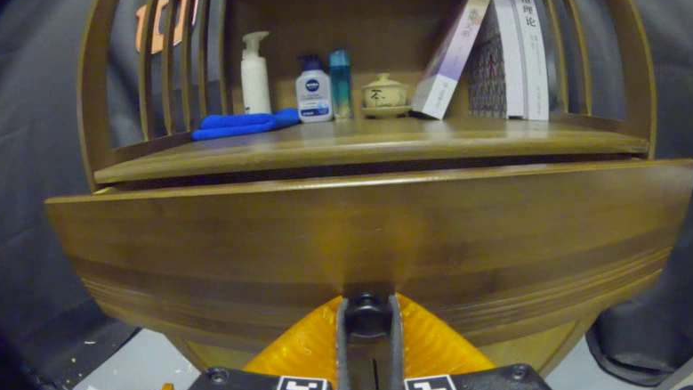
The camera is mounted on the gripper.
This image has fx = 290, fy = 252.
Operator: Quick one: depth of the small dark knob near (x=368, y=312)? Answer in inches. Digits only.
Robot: 5.0
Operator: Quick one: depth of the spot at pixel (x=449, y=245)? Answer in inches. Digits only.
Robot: 5.4
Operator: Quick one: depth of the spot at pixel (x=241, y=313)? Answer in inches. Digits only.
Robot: 6.6
